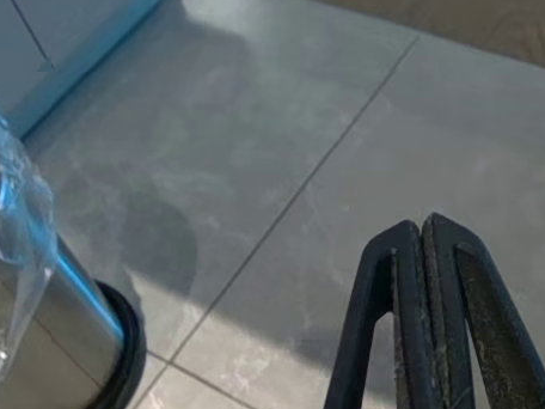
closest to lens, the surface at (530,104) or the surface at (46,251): the surface at (46,251)
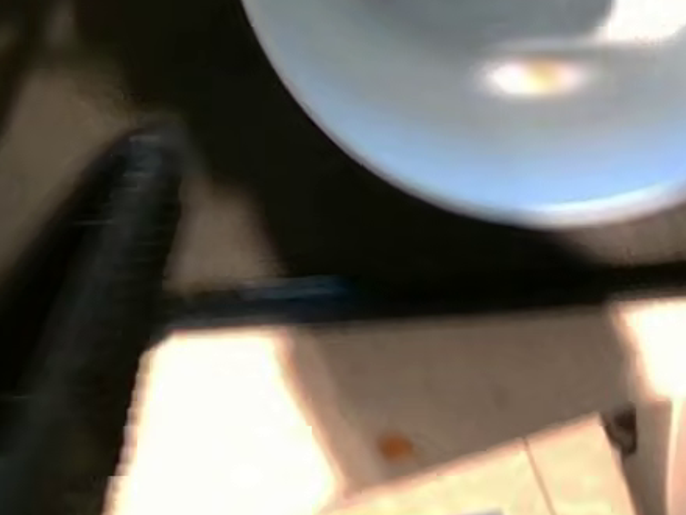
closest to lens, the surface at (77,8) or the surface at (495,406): the surface at (77,8)
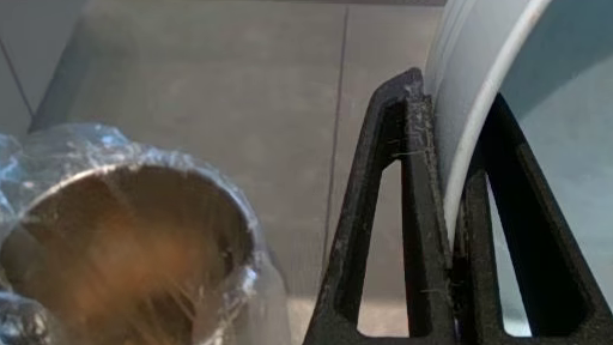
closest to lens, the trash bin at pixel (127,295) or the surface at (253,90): the trash bin at pixel (127,295)
